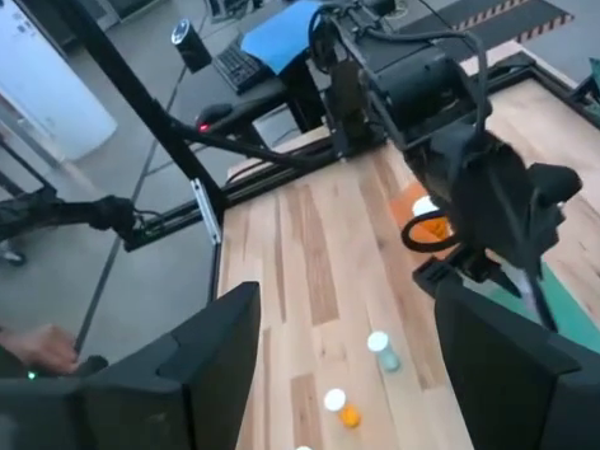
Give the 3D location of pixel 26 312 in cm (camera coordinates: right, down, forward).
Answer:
(-195.0, 62.0, 289.8)

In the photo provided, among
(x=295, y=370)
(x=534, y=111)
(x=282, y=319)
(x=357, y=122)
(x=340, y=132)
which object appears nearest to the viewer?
(x=295, y=370)

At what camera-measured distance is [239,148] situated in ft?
2.956

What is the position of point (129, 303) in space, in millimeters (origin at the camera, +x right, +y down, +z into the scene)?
(-1020, 467, 2440)

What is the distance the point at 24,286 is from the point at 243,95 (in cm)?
284.7

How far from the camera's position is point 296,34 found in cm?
117.3

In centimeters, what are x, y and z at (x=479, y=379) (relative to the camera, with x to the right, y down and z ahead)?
(3.5, 3.0, 7.9)

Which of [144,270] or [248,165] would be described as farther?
[144,270]

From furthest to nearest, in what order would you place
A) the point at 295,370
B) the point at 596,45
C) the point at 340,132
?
the point at 596,45 → the point at 340,132 → the point at 295,370

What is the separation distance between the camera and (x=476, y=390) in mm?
81

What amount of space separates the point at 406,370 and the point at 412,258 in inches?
7.40

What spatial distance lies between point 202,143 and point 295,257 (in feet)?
1.077

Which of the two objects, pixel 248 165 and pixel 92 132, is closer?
pixel 248 165

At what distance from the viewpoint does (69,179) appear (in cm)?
421.3

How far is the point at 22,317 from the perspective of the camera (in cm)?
286.7

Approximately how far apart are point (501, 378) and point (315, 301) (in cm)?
61.6

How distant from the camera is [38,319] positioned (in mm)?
2754

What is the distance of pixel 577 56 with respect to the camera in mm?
2302

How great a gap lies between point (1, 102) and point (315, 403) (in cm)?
470.8

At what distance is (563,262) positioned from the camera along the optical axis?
53.7 centimetres

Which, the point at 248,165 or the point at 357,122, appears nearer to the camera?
the point at 357,122

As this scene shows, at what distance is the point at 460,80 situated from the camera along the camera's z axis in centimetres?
34.4
